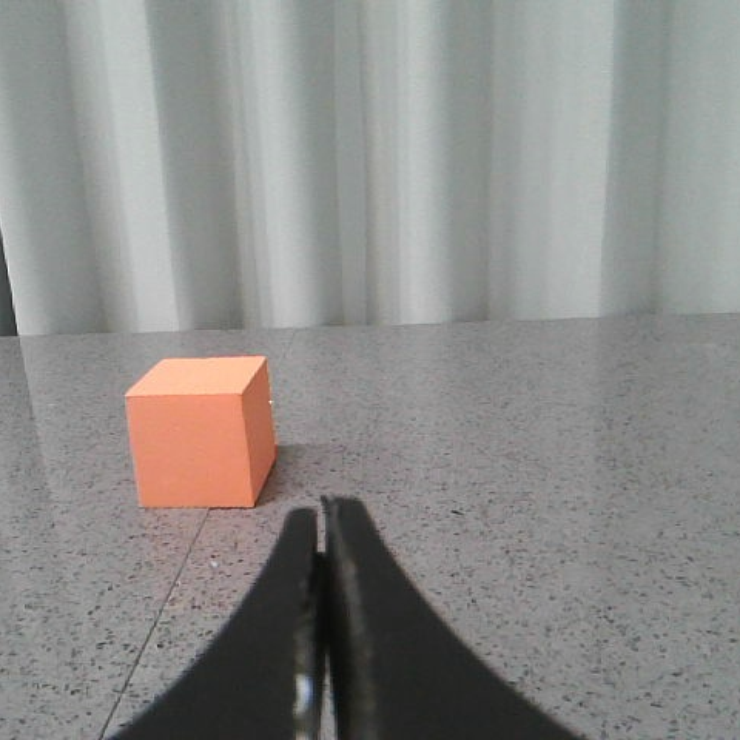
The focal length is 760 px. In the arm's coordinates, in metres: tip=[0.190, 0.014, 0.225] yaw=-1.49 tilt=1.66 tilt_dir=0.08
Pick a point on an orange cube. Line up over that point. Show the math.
Orange cube: at (202, 430)
Where the gripper would land: below the image
Gap right in the image ≈ -0.066 m
Gap up in the image ≈ 0.251 m
Image right, in the arm's axes = (cos(yaw), sin(yaw)) = (cos(-1.49), sin(-1.49)) = (0.081, -0.997)
Image up, in the arm's axes = (-sin(yaw), cos(yaw)) = (0.997, 0.081)
Move = gap right × image right + gap up × image up = -0.066 × (0.081, -0.997) + 0.251 × (0.997, 0.081) = (0.245, 0.086) m
Target = tip + move = (0.190, 0.014) + (0.245, 0.086) = (0.435, 0.100) m
Length of the move = √(0.245² + 0.086²) = 0.260 m
Lined up before moving (within 0.02 m)? 0.260 ≥ 0.02, so no
